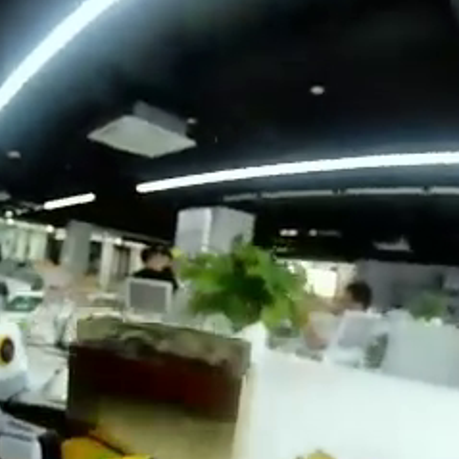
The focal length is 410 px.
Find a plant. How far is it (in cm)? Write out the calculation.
Pixel: (242, 285)
Edge pixels: (191, 288), (305, 282)
Span in the image = √((305 − 191)² + (288 − 282)²) = 114 px
Actual span ≈ 29.7 cm
Distance from the camera = focal length × actual span / span in the image = 410 × 29.7 / 114 = 106.8 cm
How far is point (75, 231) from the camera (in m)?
5.211
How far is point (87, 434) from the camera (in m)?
0.266
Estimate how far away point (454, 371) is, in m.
1.120
